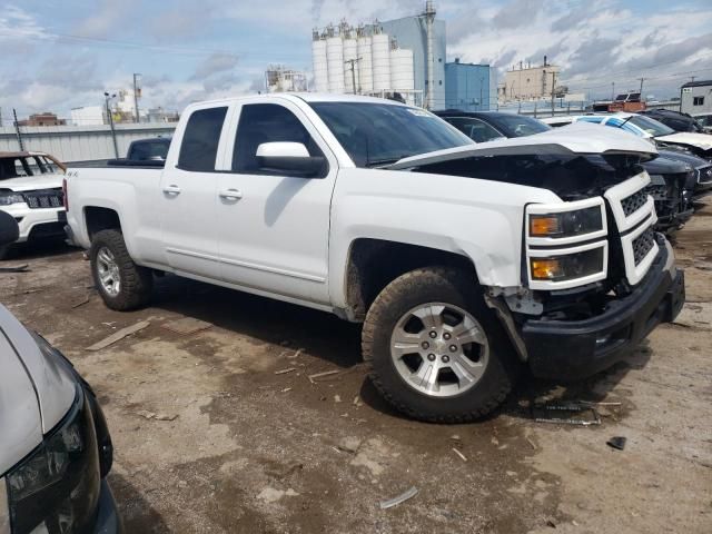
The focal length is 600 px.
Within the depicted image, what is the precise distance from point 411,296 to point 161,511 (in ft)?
5.41

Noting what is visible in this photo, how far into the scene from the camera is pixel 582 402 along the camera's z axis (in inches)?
144

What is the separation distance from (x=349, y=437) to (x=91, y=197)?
3.80m

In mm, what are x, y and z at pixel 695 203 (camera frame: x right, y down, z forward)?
(5941, -1118, 10547)

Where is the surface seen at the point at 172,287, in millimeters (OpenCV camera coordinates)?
(-2103, 237, 6934)

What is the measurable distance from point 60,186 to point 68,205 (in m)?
3.59

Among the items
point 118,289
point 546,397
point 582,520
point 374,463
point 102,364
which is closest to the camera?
point 582,520

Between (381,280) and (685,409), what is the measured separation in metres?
1.94

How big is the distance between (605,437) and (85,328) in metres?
4.54

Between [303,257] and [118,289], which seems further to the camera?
[118,289]

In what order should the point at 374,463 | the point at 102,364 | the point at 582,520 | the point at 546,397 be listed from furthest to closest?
the point at 102,364 → the point at 546,397 → the point at 374,463 → the point at 582,520

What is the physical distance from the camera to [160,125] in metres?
25.2

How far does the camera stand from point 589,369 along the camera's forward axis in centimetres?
299

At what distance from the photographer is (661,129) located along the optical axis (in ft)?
39.4

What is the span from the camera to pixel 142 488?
9.89ft

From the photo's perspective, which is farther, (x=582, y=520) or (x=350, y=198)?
(x=350, y=198)

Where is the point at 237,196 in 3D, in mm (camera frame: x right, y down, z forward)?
(-850, -507, 4328)

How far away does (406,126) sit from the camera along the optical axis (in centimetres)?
454

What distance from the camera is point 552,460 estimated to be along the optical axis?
307 centimetres

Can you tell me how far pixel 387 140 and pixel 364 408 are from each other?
1.83m

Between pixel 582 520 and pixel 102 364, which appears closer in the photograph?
pixel 582 520

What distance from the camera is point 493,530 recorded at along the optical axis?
259 cm

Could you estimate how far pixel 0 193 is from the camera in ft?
29.9
